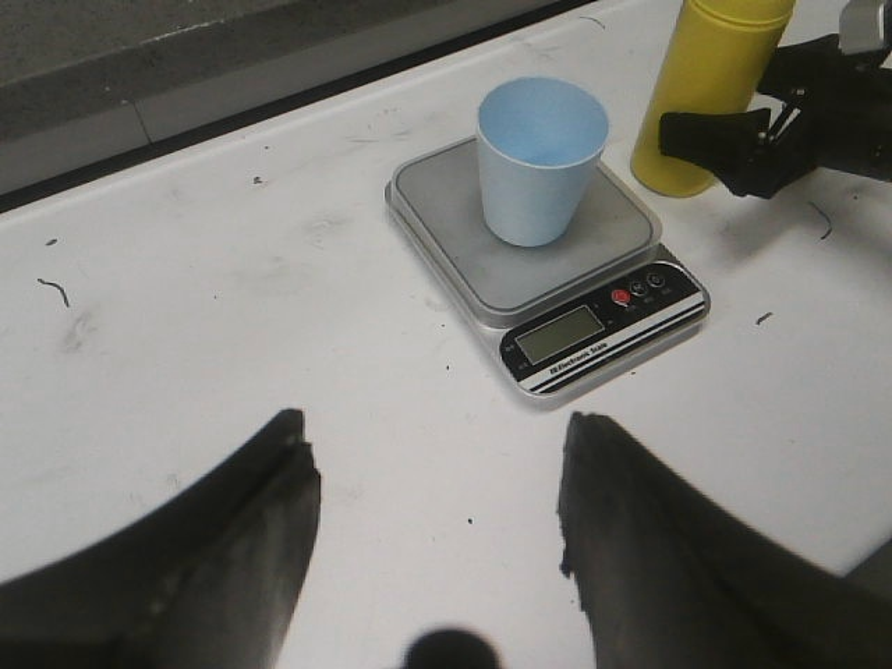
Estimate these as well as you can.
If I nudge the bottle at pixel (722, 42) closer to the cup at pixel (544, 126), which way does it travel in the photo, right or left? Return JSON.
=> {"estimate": "left"}
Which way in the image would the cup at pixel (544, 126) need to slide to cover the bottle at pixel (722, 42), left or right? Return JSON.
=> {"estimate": "right"}
